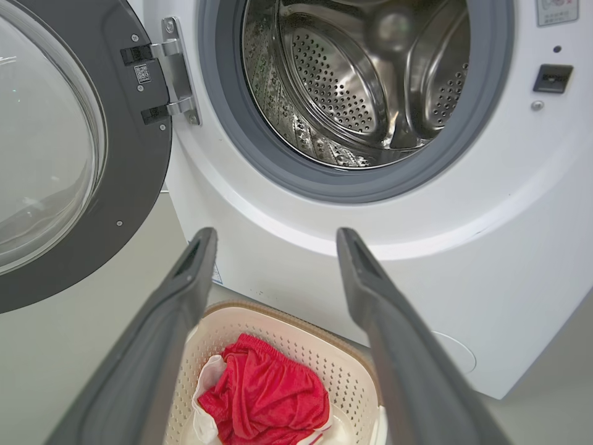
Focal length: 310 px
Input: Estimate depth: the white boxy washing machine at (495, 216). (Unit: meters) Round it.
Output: That's 0.33 m.
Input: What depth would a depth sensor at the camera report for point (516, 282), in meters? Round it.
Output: Close to 0.36 m.
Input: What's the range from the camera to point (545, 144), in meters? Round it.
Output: Roughly 0.28 m.
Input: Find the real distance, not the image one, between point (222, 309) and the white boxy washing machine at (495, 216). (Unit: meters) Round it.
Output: Looks like 0.40 m.
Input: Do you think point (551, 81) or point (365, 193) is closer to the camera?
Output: Point (551, 81) is closest.
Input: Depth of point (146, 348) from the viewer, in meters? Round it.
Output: Its depth is about 0.06 m.
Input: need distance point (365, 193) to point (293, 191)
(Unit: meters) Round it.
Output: Around 0.11 m.
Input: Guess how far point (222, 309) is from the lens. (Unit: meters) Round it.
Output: Its depth is about 0.50 m.
